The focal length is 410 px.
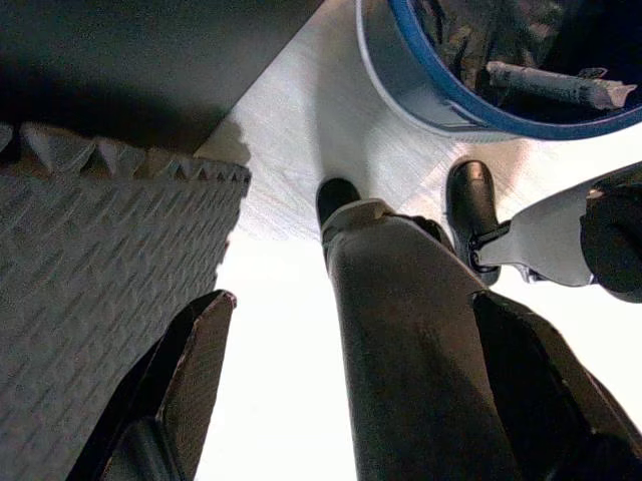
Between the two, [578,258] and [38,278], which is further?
[578,258]

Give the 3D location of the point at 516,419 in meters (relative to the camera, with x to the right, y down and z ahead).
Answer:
(0.041, 0.038, 0.086)

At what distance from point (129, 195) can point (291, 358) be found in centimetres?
51.0

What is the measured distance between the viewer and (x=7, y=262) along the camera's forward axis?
158 millimetres

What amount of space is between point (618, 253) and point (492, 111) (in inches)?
5.41

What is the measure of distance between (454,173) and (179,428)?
598 mm

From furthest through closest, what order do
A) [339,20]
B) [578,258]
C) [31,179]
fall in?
[339,20] → [578,258] → [31,179]

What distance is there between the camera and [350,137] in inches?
24.20

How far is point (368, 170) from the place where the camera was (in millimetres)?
626

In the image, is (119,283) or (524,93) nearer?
(119,283)

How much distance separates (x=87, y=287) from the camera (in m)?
0.21

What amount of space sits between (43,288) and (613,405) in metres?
0.21

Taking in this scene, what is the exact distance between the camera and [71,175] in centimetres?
18.2

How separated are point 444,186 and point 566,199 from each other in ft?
0.94

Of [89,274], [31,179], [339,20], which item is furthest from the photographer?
[339,20]

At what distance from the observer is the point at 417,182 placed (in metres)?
0.63

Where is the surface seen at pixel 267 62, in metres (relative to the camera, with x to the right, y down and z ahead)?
(-0.080, -0.251, 0.569)

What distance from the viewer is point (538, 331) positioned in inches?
3.32

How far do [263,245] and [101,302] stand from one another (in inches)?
16.60

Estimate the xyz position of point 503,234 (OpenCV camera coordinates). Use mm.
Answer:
(217, -7, 491)

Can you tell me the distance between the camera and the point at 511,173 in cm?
63.4

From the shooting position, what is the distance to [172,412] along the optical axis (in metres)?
0.07

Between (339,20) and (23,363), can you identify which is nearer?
(23,363)
